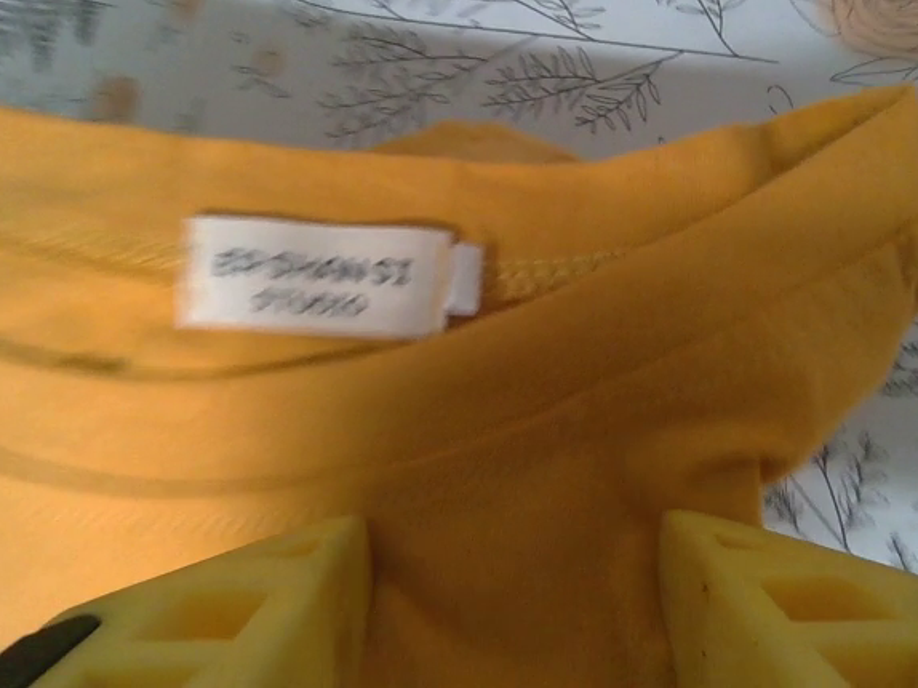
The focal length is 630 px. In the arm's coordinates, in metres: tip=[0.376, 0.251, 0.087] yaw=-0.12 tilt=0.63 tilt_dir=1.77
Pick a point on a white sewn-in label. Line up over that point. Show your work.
White sewn-in label: at (319, 276)
Where the gripper would land: (519, 536)
Gap right in the picture ≈ -0.029 m
Gap up in the picture ≈ 0.042 m
Picture right, in the arm's axes = (cos(yaw), sin(yaw)) = (cos(-0.12), sin(-0.12)) = (0.993, -0.120)
Picture up, in the arm's axes = (-sin(yaw), cos(yaw)) = (0.120, 0.993)
Move = gap right × picture right + gap up × picture up = -0.029 × (0.993, -0.120) + 0.042 × (0.120, 0.993) = (-0.024, 0.045) m
Target = tip + move = (0.376, 0.251) + (-0.024, 0.045) = (0.352, 0.296) m
Distance to move = √((-0.024)² + 0.045²) = 0.051 m
Lined up before the move (within 0.02 m)? 0.051 ≥ 0.02, so no
